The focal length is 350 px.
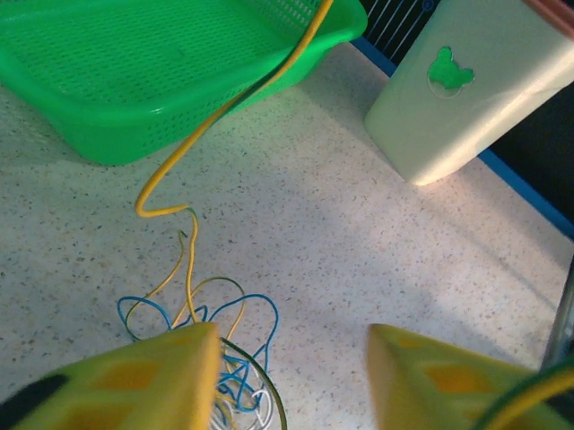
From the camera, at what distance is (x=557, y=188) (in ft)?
1.678

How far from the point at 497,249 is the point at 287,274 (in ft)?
0.911

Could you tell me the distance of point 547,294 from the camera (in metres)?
0.407

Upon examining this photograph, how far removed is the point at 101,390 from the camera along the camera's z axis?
6.2 cm

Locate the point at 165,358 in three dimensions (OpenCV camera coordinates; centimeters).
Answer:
(-2.5, 2.9, 7.1)

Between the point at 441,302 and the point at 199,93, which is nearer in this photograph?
the point at 199,93

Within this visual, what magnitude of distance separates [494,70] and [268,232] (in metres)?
0.247

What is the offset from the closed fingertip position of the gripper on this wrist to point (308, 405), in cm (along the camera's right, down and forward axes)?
(1.5, 10.4, 15.8)

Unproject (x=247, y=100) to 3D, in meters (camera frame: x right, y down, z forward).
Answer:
(-0.041, -0.120, 0.367)

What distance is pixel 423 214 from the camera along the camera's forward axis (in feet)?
1.316

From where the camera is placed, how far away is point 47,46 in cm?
32.8

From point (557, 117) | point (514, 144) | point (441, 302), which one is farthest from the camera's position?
point (514, 144)

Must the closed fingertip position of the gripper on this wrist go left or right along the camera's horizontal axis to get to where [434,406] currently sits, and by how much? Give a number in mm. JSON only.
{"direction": "right", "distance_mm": 23}

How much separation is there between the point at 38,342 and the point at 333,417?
204 mm

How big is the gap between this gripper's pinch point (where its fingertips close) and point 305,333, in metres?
0.195

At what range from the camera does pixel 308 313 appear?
0.946 ft

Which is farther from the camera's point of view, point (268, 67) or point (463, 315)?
point (463, 315)

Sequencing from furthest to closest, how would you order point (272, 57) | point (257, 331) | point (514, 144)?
point (514, 144), point (272, 57), point (257, 331)

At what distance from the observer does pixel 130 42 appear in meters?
0.370

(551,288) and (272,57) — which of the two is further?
(551,288)

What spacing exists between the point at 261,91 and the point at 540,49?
9.81 inches

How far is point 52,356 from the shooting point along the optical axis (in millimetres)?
213

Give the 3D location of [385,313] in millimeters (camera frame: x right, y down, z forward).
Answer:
(89, 90, 314)

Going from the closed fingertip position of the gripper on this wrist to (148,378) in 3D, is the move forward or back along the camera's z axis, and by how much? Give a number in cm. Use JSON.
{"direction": "back", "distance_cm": 2.4}

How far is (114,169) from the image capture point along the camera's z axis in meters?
0.293

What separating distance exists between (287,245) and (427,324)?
5.94 inches

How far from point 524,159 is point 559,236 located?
4.89 inches
